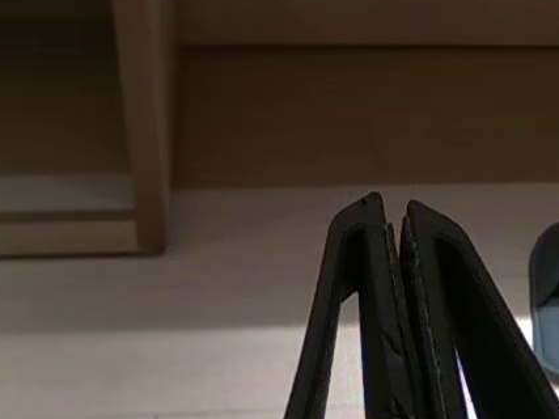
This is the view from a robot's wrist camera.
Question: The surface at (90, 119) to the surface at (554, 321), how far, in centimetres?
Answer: Roughly 66.9 centimetres

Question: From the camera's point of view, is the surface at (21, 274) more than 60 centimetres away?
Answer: Yep

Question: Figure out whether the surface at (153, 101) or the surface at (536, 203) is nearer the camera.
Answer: The surface at (153, 101)

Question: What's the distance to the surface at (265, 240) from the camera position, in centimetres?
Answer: Roughly 111.4 centimetres

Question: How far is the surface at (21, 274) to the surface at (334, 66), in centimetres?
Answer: Roughly 65.6 centimetres

